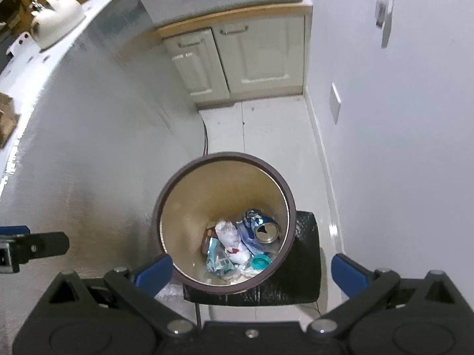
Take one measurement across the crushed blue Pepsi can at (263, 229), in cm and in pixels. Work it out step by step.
Physical span: about 9.6 cm
Edges: (243, 216), (277, 238)
Span in the image = sqrt((277 - 243)^2 + (238 - 216)^2) = 40 px
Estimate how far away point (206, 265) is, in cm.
54.8
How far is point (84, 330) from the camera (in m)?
0.044
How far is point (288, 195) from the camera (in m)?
0.392
